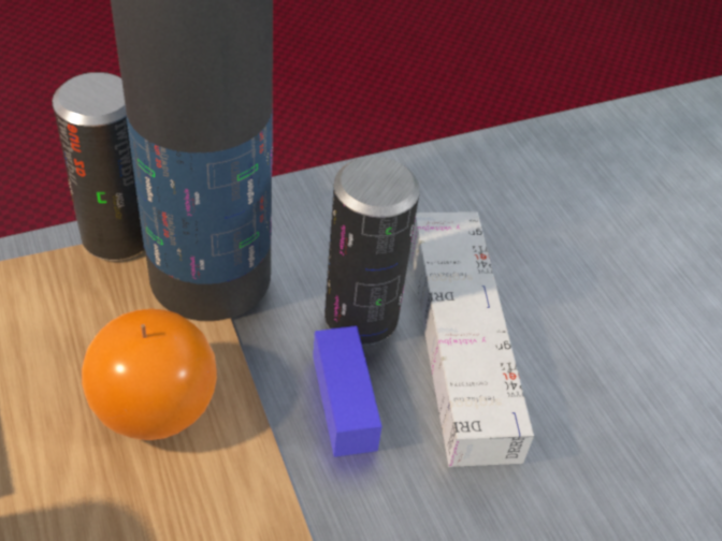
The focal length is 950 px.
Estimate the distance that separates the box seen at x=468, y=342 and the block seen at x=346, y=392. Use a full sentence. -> The box seen at x=468, y=342 and the block seen at x=346, y=392 are 90 mm apart.
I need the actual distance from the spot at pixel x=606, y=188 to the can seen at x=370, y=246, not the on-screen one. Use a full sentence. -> The actual distance between the spot at pixel x=606, y=188 and the can seen at x=370, y=246 is close to 294 mm.
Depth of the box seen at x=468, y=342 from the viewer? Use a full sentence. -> The camera's distance to the box seen at x=468, y=342 comes out to 627 mm.
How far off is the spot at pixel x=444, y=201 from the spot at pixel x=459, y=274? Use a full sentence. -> The vector from the spot at pixel x=459, y=274 to the spot at pixel x=444, y=201 has a length of 115 mm.
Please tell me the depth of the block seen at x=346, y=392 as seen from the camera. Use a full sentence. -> The distance from the camera to the block seen at x=346, y=392 is 598 mm.
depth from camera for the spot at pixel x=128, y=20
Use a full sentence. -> Along the camera's viewing axis, the spot at pixel x=128, y=20 is 496 mm out.
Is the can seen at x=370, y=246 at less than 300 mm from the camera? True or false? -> False
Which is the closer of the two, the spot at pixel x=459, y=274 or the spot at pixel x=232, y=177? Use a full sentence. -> Between the spot at pixel x=459, y=274 and the spot at pixel x=232, y=177, the one closer to the camera is the spot at pixel x=232, y=177.
